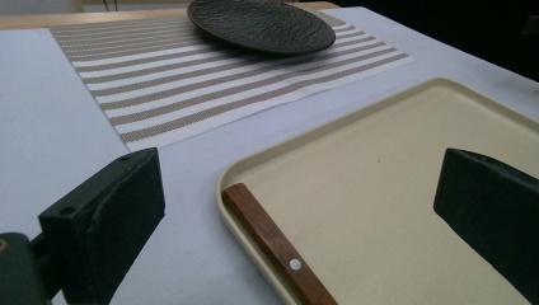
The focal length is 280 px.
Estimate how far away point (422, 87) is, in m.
0.354
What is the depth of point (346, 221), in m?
0.187
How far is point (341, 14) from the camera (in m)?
0.568
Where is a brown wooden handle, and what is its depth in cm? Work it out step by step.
Location: (273, 245)
Opposite edges: (268, 257), (289, 241)
Span in pixels = √((289 − 268)² + (257 − 241)²) = 26 px
Physical span ≈ 1.5 cm
Depth = focal length × physical span ÷ span in pixels = 280 × 1.5 ÷ 26 = 16.2 cm
